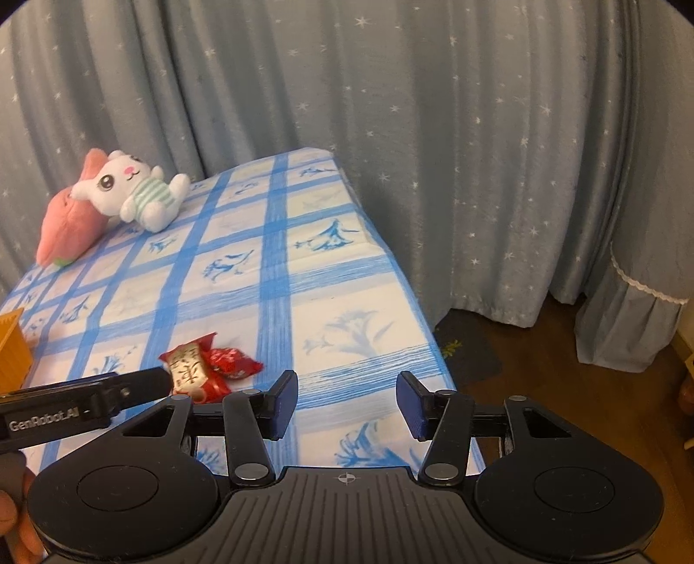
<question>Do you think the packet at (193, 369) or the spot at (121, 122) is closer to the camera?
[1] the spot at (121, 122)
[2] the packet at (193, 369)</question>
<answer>[2] the packet at (193, 369)</answer>
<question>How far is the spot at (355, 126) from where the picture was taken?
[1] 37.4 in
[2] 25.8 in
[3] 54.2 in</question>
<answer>[2] 25.8 in</answer>
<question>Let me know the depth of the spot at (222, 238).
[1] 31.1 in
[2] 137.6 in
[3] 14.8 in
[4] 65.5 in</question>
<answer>[3] 14.8 in</answer>
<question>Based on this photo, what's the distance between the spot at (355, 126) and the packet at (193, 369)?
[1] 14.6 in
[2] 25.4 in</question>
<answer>[2] 25.4 in</answer>
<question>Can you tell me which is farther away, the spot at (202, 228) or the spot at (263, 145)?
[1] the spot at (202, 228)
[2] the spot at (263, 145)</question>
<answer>[2] the spot at (263, 145)</answer>
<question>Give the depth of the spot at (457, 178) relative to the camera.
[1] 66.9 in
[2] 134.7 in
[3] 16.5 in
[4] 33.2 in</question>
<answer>[4] 33.2 in</answer>
